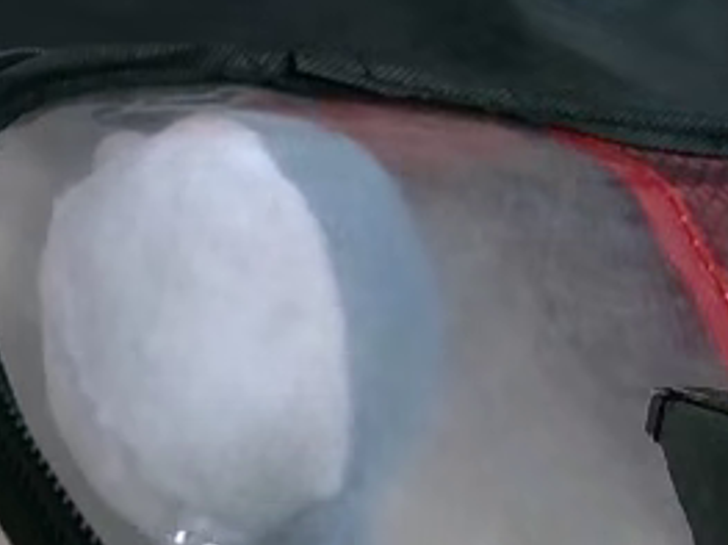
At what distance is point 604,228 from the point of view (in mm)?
205

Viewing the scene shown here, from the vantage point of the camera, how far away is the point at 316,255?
15.9cm

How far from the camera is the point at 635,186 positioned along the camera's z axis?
0.215m

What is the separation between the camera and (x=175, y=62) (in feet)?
0.610

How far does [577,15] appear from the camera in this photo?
0.327 metres

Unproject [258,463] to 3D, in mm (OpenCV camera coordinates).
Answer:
(-15, 27, 151)

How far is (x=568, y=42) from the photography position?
316 mm

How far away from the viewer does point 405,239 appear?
178 mm

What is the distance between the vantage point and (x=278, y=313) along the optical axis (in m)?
0.155

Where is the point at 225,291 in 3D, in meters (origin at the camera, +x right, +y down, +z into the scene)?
(-0.020, 0.003, 0.155)

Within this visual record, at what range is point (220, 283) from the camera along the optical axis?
6.11 inches

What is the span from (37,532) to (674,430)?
61mm

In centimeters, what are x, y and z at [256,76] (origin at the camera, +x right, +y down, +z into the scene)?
(-2.0, -3.6, 20.1)
